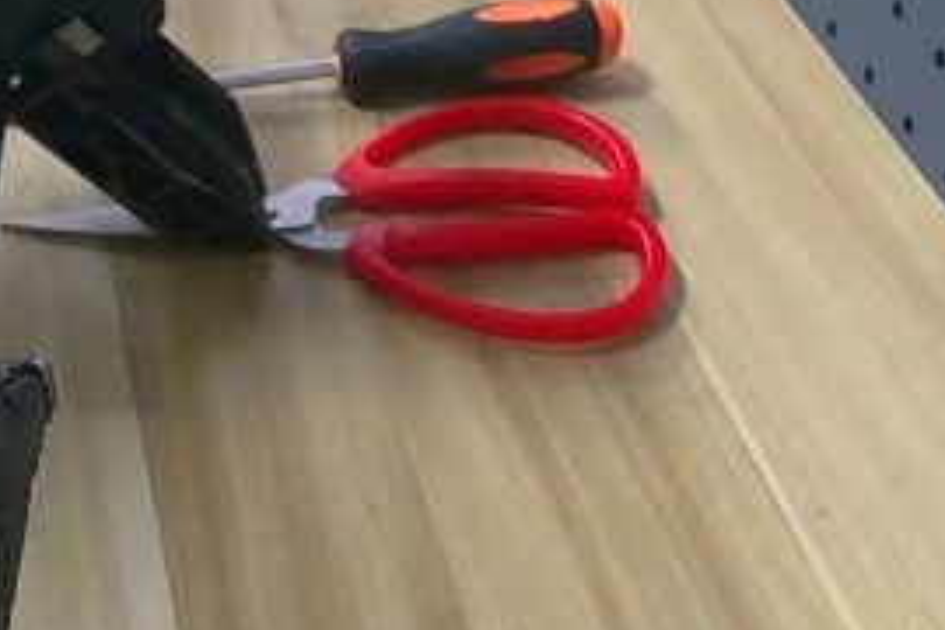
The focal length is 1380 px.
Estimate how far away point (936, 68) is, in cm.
37.8
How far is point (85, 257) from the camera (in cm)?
34.0
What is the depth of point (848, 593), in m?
0.290
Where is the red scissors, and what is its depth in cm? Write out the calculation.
Location: (568, 211)
Opposite edges: (271, 222), (652, 222)
Span in pixels = 652 - 271 = 381 px
True span ≈ 9.9 cm
Depth = focal length · true span / span in pixels = 1380 · 9.9 / 381 = 35.9 cm
